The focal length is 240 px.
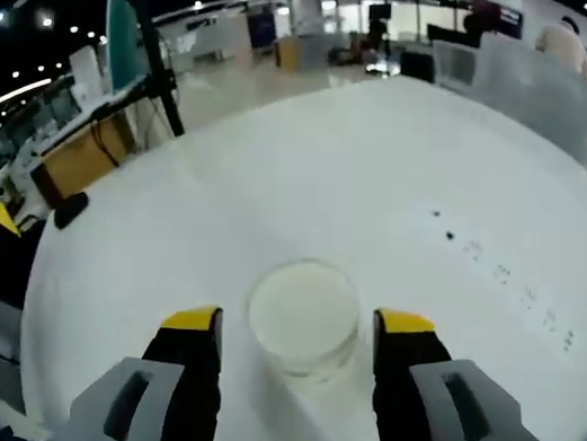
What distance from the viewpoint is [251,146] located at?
384mm

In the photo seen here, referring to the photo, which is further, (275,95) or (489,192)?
(275,95)

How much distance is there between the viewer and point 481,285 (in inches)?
6.37

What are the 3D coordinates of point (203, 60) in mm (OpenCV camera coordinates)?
(-2062, -3584, 4244)

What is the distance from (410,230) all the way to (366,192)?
7.2 centimetres

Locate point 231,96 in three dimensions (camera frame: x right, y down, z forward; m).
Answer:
(-1.044, -2.059, 3.523)

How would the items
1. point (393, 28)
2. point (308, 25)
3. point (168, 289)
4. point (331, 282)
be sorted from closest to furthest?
point (331, 282), point (168, 289), point (393, 28), point (308, 25)

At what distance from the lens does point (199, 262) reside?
223 mm

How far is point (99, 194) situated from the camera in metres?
0.355

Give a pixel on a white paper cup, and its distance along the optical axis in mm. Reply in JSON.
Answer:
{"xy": [303, 317], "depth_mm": 88}

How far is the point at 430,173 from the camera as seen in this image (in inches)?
11.09

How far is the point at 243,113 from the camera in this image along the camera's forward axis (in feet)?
1.699

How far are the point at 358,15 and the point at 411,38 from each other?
1199 millimetres

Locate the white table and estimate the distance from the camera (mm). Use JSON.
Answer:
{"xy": [407, 168], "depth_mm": 293}

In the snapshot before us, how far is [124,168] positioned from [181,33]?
565.2 cm

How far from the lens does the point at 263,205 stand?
27.3 centimetres

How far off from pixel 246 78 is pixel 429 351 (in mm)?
5101

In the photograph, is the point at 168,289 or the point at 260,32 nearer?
the point at 168,289

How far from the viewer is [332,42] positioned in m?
3.818
